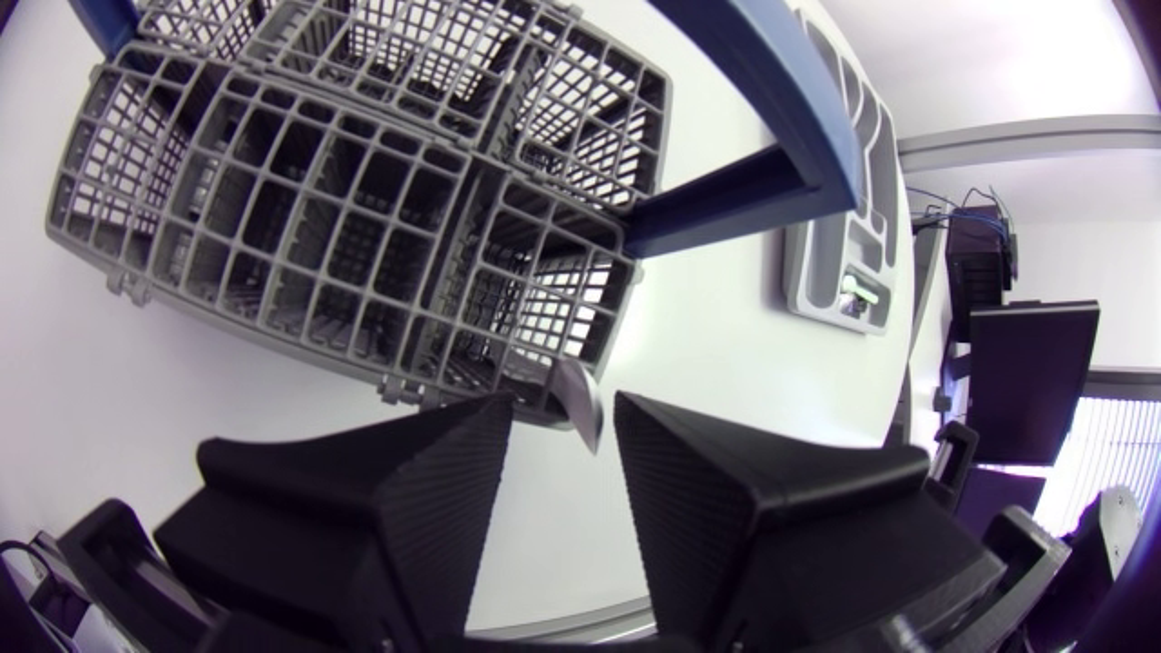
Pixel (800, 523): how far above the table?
roughly 0.22 metres

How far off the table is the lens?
roughly 0.24 metres

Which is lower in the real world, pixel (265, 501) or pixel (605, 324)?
pixel (605, 324)

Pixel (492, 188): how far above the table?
roughly 0.12 metres

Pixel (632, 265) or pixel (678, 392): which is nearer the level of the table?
pixel (678, 392)

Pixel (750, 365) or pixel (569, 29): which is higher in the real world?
pixel (569, 29)

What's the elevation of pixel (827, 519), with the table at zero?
roughly 0.22 metres

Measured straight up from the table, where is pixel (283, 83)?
roughly 0.12 metres

